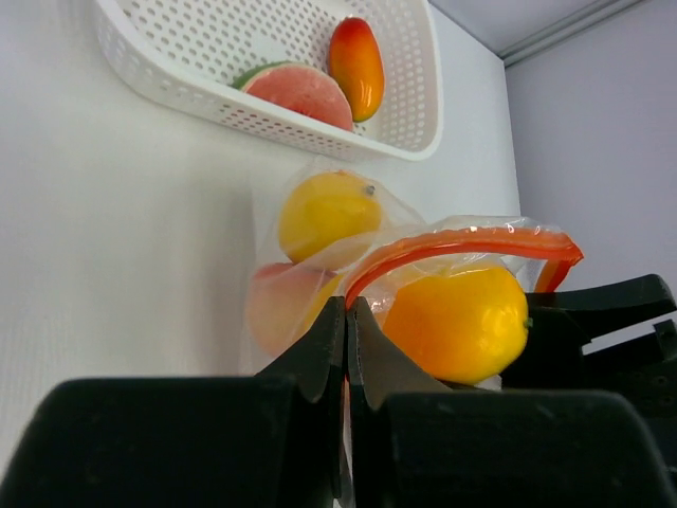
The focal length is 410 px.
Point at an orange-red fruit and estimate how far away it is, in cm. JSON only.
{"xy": [355, 66], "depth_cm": 43.7}
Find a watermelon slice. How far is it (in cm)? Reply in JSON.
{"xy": [297, 87], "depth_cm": 38.6}
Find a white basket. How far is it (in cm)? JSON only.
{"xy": [180, 52], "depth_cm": 35.1}
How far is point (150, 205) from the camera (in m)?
0.32
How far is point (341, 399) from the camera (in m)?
0.08
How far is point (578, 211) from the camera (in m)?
0.72
